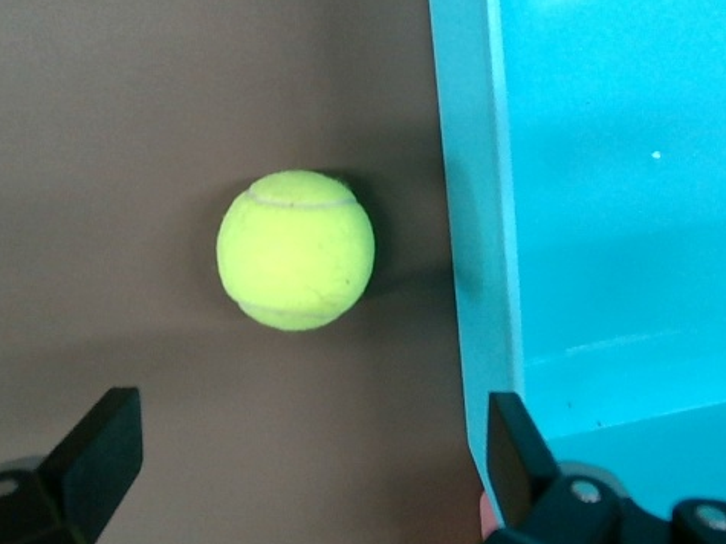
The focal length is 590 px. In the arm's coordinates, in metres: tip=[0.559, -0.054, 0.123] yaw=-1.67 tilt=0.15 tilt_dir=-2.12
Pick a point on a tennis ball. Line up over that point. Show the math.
Tennis ball: pixel (295, 245)
Where the gripper would land: (305, 312)
Error right in the picture ≈ -0.003 m
Error up in the picture ≈ 0.028 m
Picture right, in the arm's axes = (cos(yaw), sin(yaw)) = (cos(-1.67), sin(-1.67)) = (-0.099, -0.995)
Picture up, in the arm's axes = (-sin(yaw), cos(yaw)) = (0.995, -0.099)
Move = error right × picture right + error up × picture up = -0.003 × (-0.099, -0.995) + 0.028 × (0.995, -0.099) = (0.028, 0.000) m
Target = tip + move = (0.559, -0.054) + (0.028, 0.000) = (0.587, -0.054) m
Distance to move = √(0.028² + 0.000²) = 0.028 m
Lined up already (within 0.02 m)? 0.028 ≥ 0.02, so no
